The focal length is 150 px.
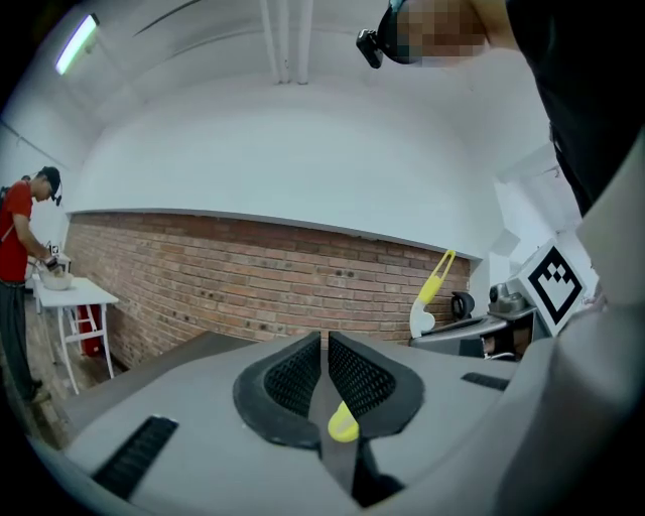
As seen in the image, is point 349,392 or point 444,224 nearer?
point 349,392

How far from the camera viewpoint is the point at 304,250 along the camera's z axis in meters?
0.846

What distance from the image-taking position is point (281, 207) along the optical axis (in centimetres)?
71.7

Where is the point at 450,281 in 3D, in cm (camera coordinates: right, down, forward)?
(96.0, 18.6, 92.2)

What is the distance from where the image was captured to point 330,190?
2.468 ft

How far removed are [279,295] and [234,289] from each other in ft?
0.857

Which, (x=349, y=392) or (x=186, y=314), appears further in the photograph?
(x=186, y=314)

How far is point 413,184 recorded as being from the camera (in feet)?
2.677

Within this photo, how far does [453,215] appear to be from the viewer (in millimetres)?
831

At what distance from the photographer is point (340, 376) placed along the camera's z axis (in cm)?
8.5

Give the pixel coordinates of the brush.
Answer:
[433, 287]

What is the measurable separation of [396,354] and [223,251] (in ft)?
3.115

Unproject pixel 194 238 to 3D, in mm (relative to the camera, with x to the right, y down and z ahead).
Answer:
(-792, -114, 772)

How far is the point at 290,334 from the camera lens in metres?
0.771

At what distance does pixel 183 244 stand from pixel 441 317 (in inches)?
71.04

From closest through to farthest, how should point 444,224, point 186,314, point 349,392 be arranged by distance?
1. point 349,392
2. point 186,314
3. point 444,224

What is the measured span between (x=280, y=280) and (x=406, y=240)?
0.735m

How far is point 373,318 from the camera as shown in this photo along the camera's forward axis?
0.834 meters
